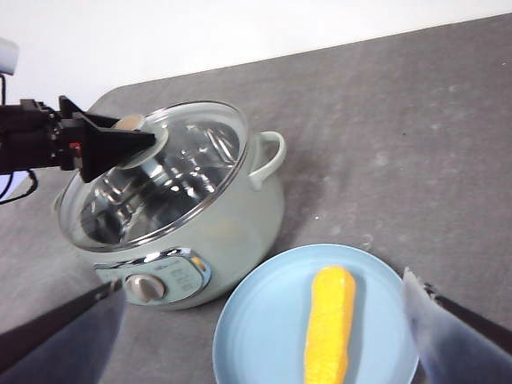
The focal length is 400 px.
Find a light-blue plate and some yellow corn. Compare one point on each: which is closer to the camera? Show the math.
Light-blue plate: at (260, 338), depth ~ 41.1 cm
Yellow corn: at (331, 333), depth ~ 35.3 cm
Depths: 35.3 < 41.1
Closer to the camera: yellow corn
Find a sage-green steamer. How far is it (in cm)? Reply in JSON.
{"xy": [235, 223], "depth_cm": 40.8}
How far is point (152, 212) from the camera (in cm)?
51.4
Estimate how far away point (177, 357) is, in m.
0.435
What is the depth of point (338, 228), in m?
0.479
